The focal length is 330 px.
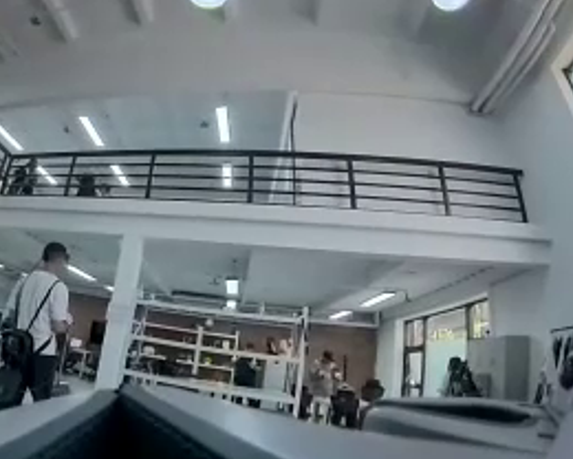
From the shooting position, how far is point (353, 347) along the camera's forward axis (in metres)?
7.43

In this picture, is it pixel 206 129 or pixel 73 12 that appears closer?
pixel 73 12

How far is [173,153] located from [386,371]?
639.4 cm

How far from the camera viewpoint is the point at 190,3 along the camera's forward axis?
493.0cm

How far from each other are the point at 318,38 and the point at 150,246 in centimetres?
453.1

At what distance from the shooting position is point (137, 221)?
4090mm

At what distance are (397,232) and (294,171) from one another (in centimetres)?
161.7

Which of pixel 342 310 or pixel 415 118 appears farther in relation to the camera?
pixel 342 310

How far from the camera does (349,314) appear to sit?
7605mm

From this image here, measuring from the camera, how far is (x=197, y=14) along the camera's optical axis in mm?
5150

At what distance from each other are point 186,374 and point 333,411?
126.28 inches

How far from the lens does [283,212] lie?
14.590ft

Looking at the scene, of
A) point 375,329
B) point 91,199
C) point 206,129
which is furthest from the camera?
point 375,329

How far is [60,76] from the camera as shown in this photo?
4.58 metres

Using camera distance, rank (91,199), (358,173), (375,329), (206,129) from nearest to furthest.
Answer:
(91,199) → (358,173) → (206,129) → (375,329)

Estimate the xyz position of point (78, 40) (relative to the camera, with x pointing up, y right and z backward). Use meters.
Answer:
(3.579, -3.428, -4.725)

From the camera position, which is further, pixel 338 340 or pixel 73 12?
pixel 338 340

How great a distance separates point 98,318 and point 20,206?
316.3 cm

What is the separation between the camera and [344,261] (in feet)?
16.02

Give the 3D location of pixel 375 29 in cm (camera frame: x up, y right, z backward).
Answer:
(340.0, 180.8, -584.4)

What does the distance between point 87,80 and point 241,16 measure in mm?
2924

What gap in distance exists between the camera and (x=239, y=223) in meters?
4.32

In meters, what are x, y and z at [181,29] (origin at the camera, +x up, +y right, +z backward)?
(3.527, -1.533, -5.178)
